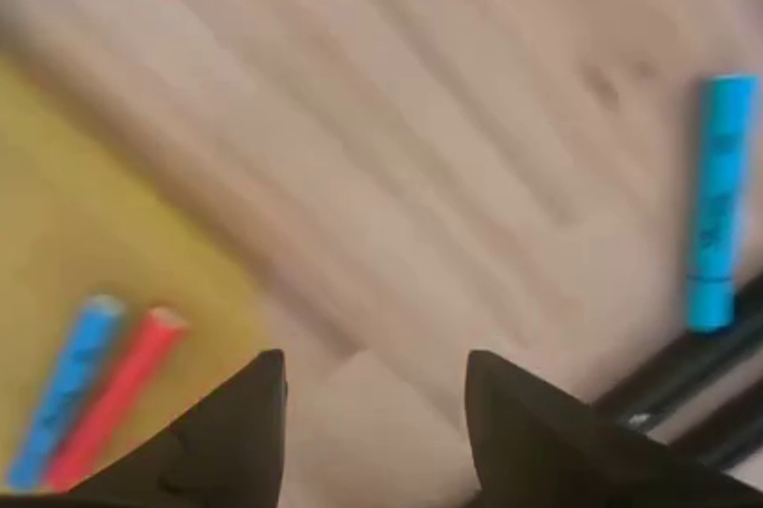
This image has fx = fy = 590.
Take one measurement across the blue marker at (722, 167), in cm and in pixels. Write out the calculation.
Real size ≈ 12.0 cm
Opposite edges: (704, 332), (732, 77)
Size in pixels = √((732 - 704)² + (332 - 77)²) = 257 px
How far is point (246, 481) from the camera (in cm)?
7.3
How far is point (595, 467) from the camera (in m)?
0.065
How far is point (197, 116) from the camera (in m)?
0.260
